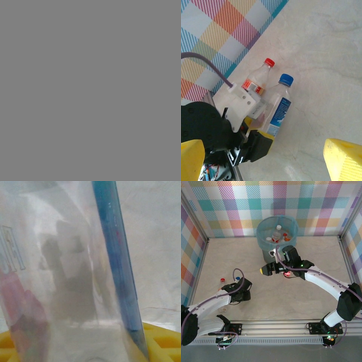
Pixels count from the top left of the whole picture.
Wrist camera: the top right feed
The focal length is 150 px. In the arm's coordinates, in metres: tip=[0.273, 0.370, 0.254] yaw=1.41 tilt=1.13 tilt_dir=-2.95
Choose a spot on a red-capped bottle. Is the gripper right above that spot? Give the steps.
Red-capped bottle: at (257, 81)
Going straight down, the gripper lands at: (344, 169)
Gap right in the picture ≈ -0.160 m
Gap up in the picture ≈ 0.228 m
Picture right, in the arm's axes = (cos(yaw), sin(yaw)) = (cos(1.41), sin(1.41)) = (0.160, 0.987)
Picture up, in the arm's axes = (-sin(yaw), cos(yaw)) = (-0.987, 0.160)
Move = gap right · picture right + gap up · picture up = -0.160 · (0.160, 0.987) + 0.228 · (-0.987, 0.160) = (-0.251, -0.121) m
Target = tip + move = (0.273, 0.370) + (-0.251, -0.121) = (0.022, 0.249) m
Length of the move = √((-0.251)² + (-0.121)²) = 0.279 m
Lined up (within 0.02 m)? 0.279 ≥ 0.02, so no
